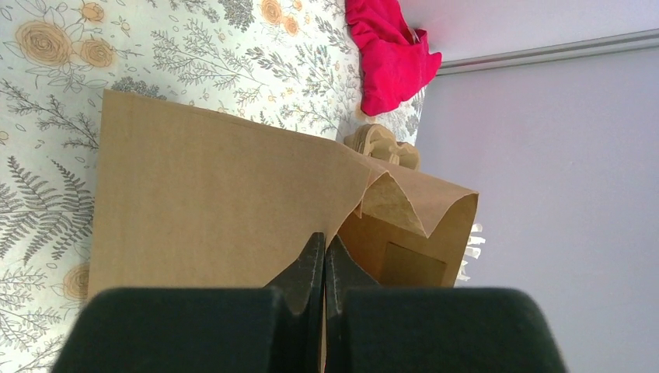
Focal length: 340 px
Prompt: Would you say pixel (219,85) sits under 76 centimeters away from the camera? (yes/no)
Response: Yes.

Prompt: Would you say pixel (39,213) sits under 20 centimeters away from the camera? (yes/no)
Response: No.

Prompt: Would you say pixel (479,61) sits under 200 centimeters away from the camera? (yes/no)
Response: Yes.

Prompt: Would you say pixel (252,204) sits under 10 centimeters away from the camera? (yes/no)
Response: No.

